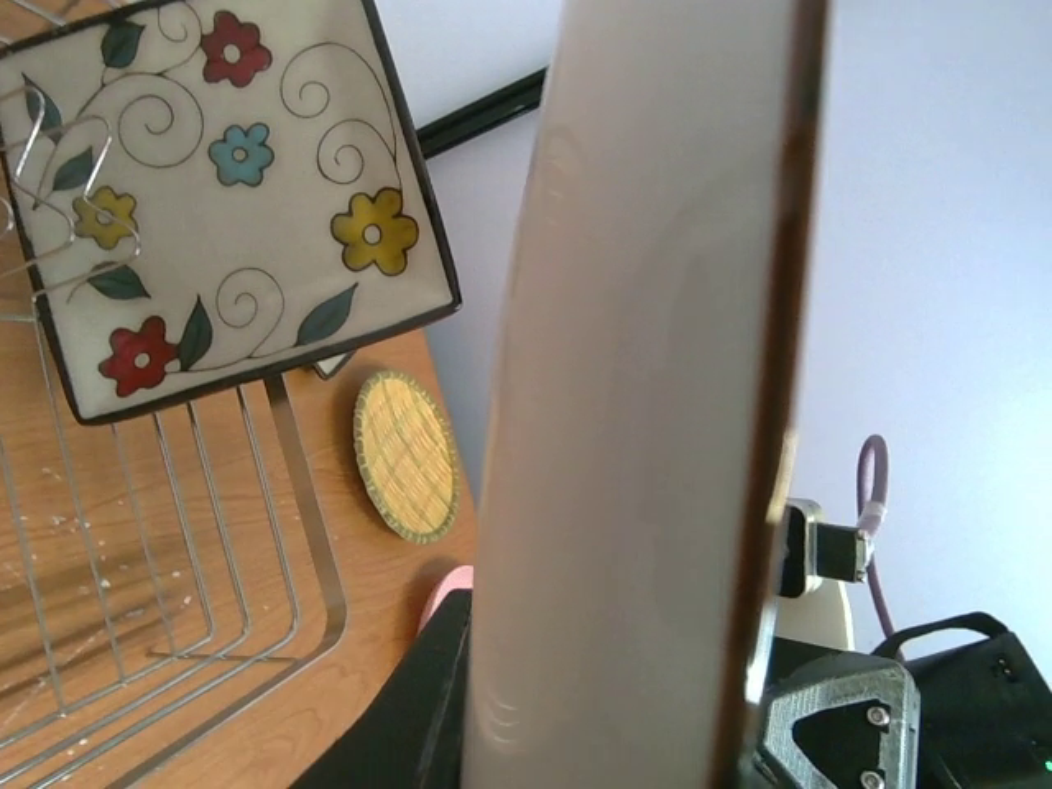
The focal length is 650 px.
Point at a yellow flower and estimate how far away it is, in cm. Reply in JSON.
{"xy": [378, 234], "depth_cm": 34.3}
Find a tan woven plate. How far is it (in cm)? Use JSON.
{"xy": [403, 436], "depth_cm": 66.8}
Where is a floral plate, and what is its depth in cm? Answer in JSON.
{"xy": [227, 221], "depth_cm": 34.4}
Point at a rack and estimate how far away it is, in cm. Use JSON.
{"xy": [170, 579], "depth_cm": 38.8}
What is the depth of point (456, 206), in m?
0.85
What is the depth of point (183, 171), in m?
0.35
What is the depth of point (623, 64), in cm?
7.3
